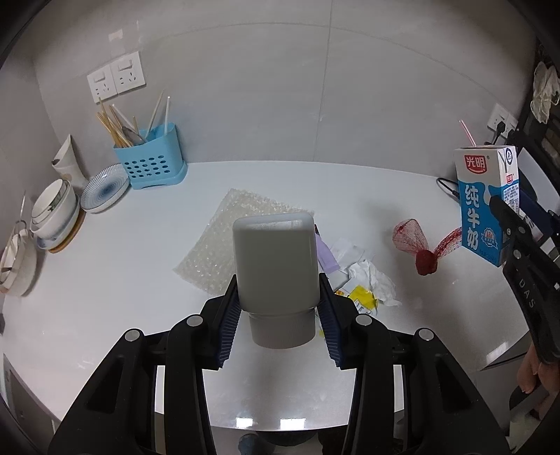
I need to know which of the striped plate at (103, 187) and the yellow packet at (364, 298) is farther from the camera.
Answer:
the striped plate
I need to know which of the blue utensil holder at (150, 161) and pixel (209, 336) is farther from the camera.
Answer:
the blue utensil holder at (150, 161)
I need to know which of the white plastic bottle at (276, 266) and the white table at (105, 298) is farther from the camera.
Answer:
the white table
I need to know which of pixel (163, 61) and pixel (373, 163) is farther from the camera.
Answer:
pixel (373, 163)
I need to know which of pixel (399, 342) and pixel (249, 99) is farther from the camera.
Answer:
pixel (249, 99)
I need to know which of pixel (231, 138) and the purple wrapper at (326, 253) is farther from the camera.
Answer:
pixel (231, 138)
